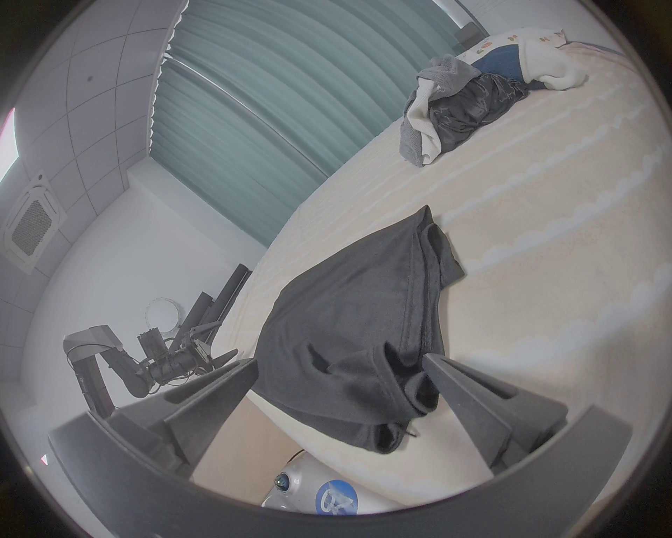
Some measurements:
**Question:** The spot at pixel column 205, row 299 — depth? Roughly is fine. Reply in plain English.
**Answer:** 2.0 m.

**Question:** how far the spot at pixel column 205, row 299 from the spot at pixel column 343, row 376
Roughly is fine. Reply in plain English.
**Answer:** roughly 2.5 m

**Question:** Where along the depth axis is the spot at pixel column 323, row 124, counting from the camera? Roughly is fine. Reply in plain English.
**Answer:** I'd estimate 1.3 m.

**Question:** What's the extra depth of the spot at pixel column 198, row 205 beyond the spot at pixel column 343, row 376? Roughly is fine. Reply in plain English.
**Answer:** About 2.0 m further away.

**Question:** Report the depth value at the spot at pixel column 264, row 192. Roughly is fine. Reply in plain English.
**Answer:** That's 2.0 m.

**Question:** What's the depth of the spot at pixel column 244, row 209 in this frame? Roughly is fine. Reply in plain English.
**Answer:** I'd estimate 2.3 m.

